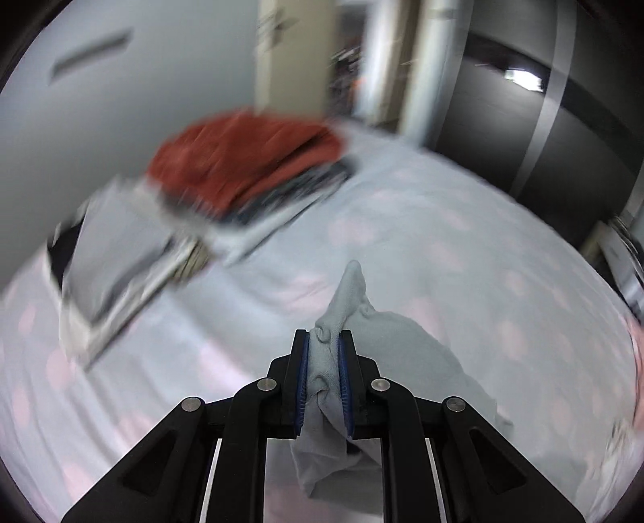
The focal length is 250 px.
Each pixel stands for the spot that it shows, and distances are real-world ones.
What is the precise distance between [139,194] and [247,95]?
1.057m

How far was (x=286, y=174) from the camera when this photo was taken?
373mm

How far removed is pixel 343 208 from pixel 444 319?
0.260 meters

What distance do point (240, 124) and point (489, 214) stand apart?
61.0cm

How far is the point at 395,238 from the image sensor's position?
0.402 m

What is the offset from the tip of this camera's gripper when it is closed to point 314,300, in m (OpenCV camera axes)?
(-0.010, 0.000, 0.175)

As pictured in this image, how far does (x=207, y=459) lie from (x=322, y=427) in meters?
0.074

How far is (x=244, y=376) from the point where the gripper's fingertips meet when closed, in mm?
148

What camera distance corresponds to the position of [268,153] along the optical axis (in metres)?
0.337

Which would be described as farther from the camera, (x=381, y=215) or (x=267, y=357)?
(x=381, y=215)

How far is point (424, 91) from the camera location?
3.760 ft

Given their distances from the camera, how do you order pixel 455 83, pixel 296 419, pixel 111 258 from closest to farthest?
pixel 296 419, pixel 111 258, pixel 455 83

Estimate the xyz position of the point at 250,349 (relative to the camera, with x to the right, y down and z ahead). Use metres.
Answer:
(-0.079, 0.083, 0.253)

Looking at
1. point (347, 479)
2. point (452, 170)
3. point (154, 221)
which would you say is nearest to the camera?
point (347, 479)

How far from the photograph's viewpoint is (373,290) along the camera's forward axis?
0.326 meters

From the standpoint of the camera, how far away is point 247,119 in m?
0.363

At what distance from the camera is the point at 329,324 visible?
13.0 centimetres

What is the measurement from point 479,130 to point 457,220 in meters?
1.217

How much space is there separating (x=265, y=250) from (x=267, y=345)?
148 mm

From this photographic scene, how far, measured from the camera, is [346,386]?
0.079 metres

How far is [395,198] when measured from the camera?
493mm

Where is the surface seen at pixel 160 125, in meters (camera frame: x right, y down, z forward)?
(-0.739, -0.671, 0.795)

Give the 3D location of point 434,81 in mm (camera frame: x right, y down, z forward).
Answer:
(679, -1166, 1055)

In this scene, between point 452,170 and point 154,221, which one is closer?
point 154,221

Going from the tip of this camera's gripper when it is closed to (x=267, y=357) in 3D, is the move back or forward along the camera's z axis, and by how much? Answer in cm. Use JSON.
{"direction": "forward", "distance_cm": 11.9}

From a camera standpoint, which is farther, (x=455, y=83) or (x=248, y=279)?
(x=455, y=83)

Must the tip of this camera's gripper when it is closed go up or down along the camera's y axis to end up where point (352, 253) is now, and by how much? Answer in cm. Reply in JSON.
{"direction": "up", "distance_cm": 6.3}
